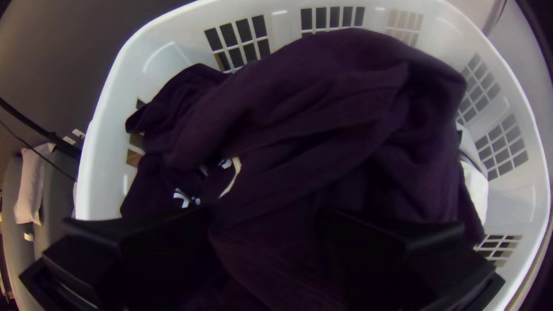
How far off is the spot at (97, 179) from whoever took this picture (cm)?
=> Around 12.1 centimetres.
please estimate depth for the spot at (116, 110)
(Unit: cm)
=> It's 15.2 centimetres away.
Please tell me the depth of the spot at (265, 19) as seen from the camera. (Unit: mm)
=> Depth: 204 millimetres.
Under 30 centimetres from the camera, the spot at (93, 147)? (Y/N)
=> Y
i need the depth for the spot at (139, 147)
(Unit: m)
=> 0.171 metres from the camera.
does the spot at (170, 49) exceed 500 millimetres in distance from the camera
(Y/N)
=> N
